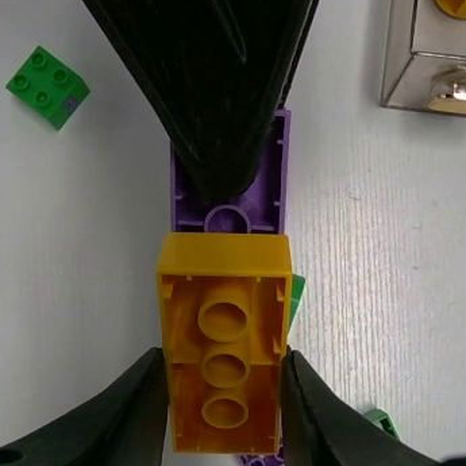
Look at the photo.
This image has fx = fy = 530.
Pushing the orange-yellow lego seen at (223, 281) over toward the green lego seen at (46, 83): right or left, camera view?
Left.
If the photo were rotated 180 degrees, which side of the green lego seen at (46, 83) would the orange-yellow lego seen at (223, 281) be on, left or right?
Left.
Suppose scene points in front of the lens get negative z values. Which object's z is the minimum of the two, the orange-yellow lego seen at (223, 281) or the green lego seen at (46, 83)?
The green lego.
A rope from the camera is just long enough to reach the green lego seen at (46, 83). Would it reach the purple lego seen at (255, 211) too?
Yes.
